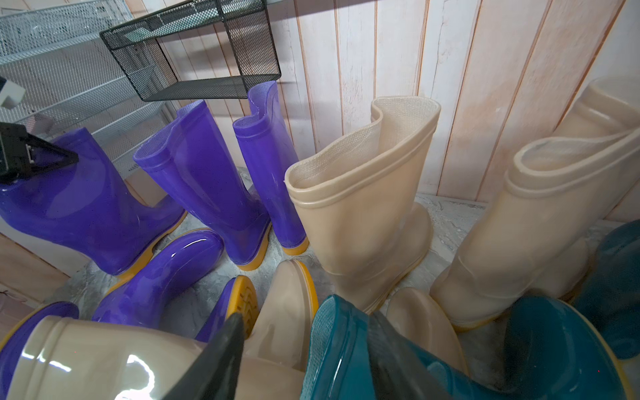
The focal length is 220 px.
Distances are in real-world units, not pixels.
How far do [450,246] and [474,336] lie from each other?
13.7 centimetres

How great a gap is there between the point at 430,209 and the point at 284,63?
0.428 meters

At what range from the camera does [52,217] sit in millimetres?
358

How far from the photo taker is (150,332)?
8.58 inches

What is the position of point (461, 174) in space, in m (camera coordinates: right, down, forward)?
(0.319, -0.045, 0.462)

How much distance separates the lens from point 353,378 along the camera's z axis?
152 millimetres

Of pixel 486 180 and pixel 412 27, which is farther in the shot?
pixel 486 180

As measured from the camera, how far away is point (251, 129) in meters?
0.262

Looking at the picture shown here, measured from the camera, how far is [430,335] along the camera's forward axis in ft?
0.830

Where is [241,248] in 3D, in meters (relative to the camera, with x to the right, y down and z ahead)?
(-0.123, 0.088, 0.417)

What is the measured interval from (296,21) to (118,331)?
507 millimetres

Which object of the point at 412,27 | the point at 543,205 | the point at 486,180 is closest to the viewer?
the point at 543,205

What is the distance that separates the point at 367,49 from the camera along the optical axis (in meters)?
0.406

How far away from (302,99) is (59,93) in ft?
1.820

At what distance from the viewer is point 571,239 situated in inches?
7.29

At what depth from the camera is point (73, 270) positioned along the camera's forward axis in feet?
1.941

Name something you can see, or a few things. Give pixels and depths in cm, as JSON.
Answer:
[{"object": "dark teal boot", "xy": [346, 367], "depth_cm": 15.2}]

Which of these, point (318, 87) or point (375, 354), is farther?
point (318, 87)
